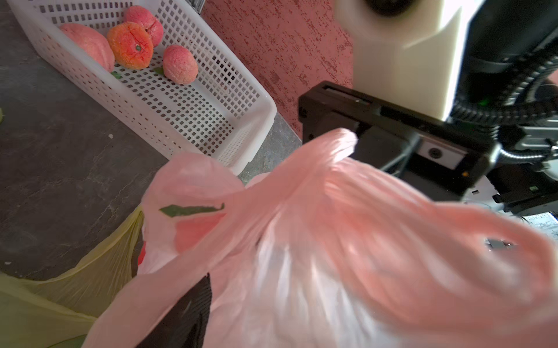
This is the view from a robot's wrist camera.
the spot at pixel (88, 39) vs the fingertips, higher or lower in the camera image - Higher.
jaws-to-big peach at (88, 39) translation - Left 252 mm, then up 119 mm, then forward 246 mm.
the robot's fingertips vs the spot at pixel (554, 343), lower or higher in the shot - Higher.
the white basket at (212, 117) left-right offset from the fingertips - Left 145 mm.
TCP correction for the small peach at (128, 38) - Left 239 mm, then up 127 mm.
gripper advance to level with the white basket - 384 mm.
